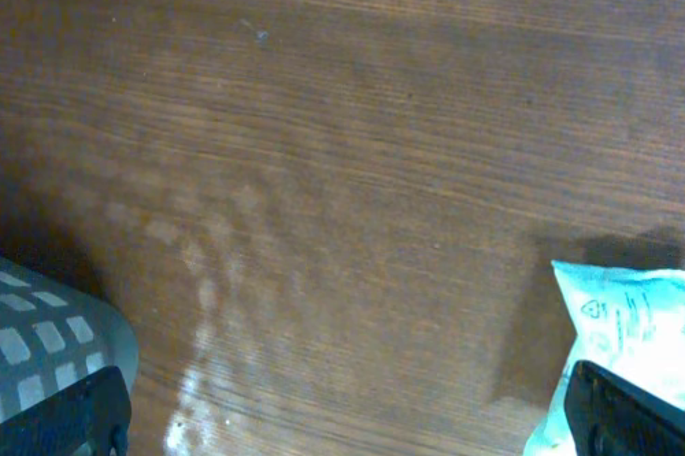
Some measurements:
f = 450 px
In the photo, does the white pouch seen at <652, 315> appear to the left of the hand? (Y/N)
N

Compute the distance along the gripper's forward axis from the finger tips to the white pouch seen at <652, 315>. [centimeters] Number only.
9.7

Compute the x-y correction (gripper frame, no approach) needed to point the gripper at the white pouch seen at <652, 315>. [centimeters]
right: 14.2, then down: 5.3

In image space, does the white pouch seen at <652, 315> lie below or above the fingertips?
above

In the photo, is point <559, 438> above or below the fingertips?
below

